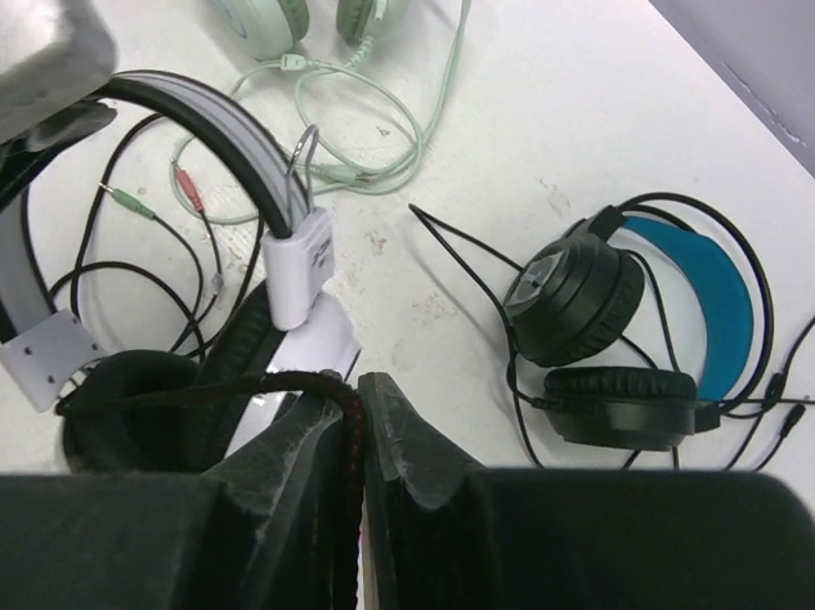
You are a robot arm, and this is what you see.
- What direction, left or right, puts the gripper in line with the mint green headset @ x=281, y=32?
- Easy: left.
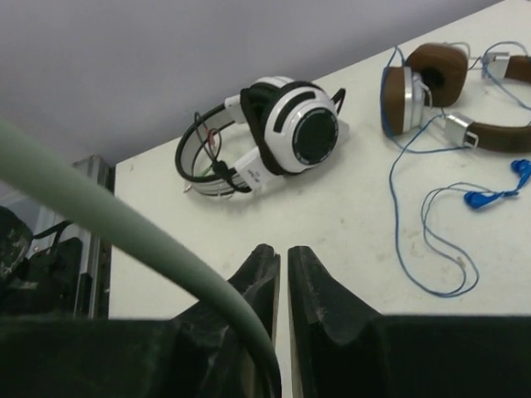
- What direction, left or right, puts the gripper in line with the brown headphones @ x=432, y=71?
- Easy: right.
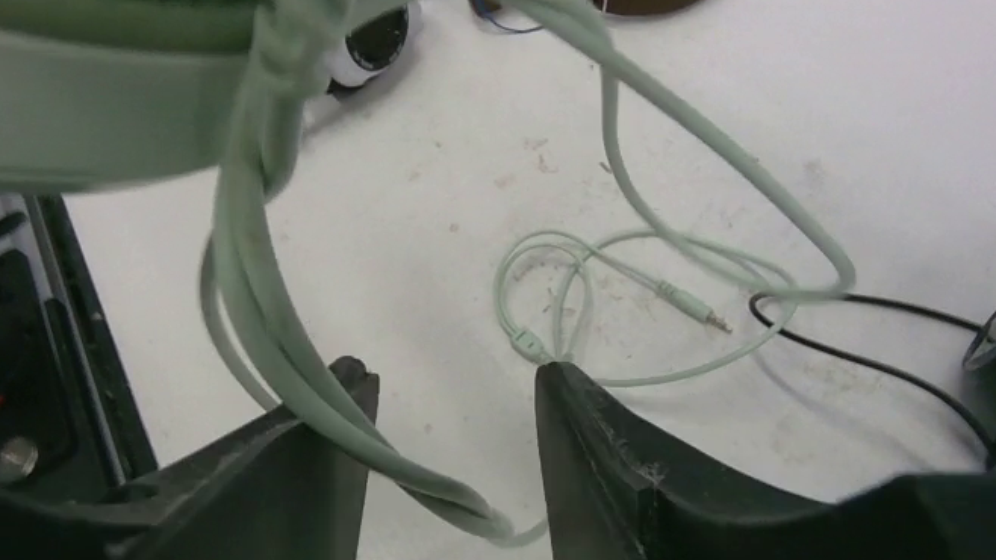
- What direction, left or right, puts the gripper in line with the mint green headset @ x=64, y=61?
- Easy: left.
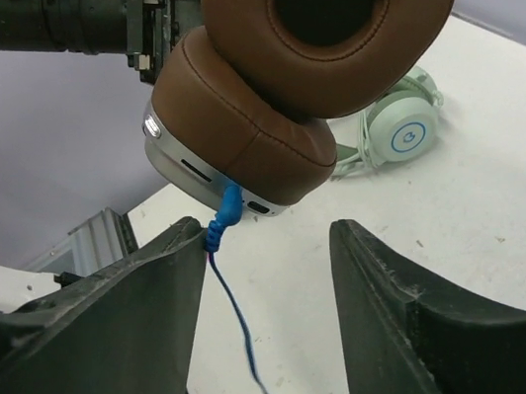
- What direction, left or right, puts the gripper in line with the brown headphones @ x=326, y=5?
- Easy: right.
